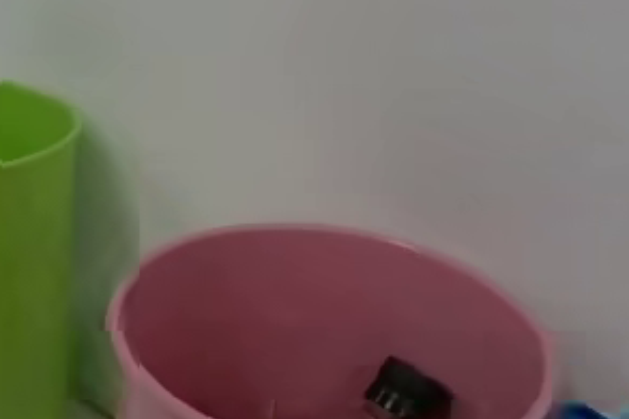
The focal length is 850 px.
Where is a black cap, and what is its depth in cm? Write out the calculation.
Pixel: (393, 387)
Edges: (378, 376), (438, 412)
Size in pixels = sqrt((438 - 378)^2 + (412 - 376)^2) = 70 px
Actual size ≈ 3.2 cm
Distance = focal length * actual size / size in pixels = 850 * 3.2 / 70 = 38.9 cm
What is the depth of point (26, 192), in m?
0.45
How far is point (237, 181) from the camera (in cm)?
45.5
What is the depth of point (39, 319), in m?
0.49
